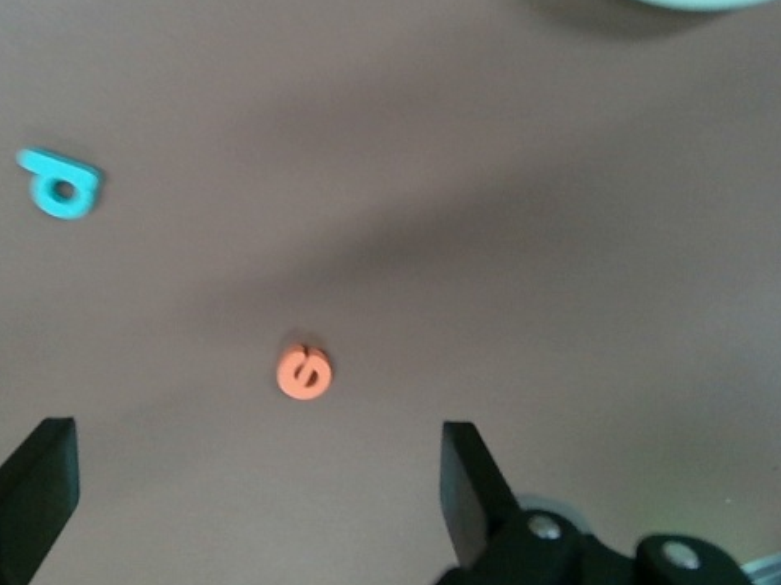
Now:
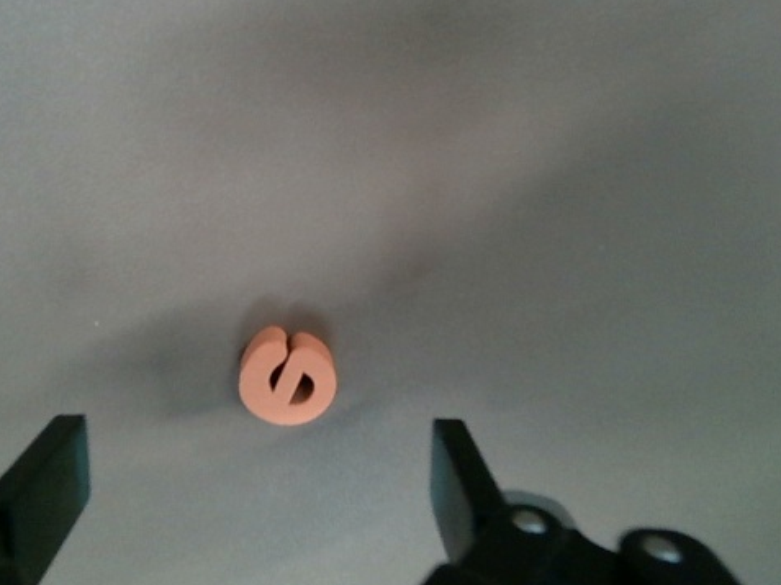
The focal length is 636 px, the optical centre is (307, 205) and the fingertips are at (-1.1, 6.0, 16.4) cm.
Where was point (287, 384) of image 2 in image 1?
[304, 376]
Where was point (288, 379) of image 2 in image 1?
[305, 373]
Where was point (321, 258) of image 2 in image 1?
[326, 307]
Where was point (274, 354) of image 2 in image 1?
[297, 359]
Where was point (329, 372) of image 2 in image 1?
[327, 369]
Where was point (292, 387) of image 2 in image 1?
[306, 377]
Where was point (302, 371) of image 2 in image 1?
[312, 368]
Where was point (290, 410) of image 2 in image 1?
[305, 390]
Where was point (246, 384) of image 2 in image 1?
[282, 374]
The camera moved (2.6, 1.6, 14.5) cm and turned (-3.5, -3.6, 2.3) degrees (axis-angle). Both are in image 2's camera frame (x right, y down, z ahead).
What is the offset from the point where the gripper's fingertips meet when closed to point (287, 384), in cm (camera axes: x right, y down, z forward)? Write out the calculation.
Match in image 1: (304, 376)
Lens distortion: small
Without the rotation = (304, 376) rotated by (3.5, 3.6, -2.3) degrees = (350, 334)
Parallax in x = 350 - 287 = 63 px
Pixels from centre = 350 - 307 = 43 px
Depth = (focal length × move right - pixels from centre × move ahead) / parallax = (636 × 2.6 - 43 × 14.5) / 63 = (1653.6 - 623.5) / 63 = 1030.1 / 63 = 16.4 cm
Right of the camera = (x - centre x) × depth / focal length = (287 - 307) × 16.4 / 636 = -0.5 cm
Down from the camera = (y - centre y) × depth / focal length = (384 - 205) × 16.4 / 636 = 4.6 cm
Offset = (right, down, depth) - fingertips = (-0.5, 4.6, 16.4) - (-1.1, 6.0, 16.4) = (0.6, -1.4, 0.0) cm
Between the fingers? maybe
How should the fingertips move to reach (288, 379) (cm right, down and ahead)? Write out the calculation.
Match in image 1: (305, 373)
Lens distortion: small
Without the rotation = (305, 373) rotated by (3.5, 3.6, -2.3) degrees = (351, 331)
Parallax in x = 351 - 288 = 63 px
Pixels from centre = 351 - 307 = 44 px
Depth = (focal length × move right - pixels from centre × move ahead) / parallax = (636 × 2.6 - 44 × 14.5) / 63 = (1653.6 - 638) / 63 = 1015.6 / 63 = 16.1 cm
Right of the camera = (x - centre x) × depth / focal length = (288 - 307) × 16.1 / 636 = -0.5 cm
Down from the camera = (y - centre y) × depth / focal length = (379 - 205) × 16.1 / 636 = 4.4 cm
Offset = (right, down, depth) - fingertips = (-0.5, 4.4, 16.1) - (-1.1, 6.0, 16.4) = (0.6, -1.6, -0.3) cm
Between the fingers? maybe
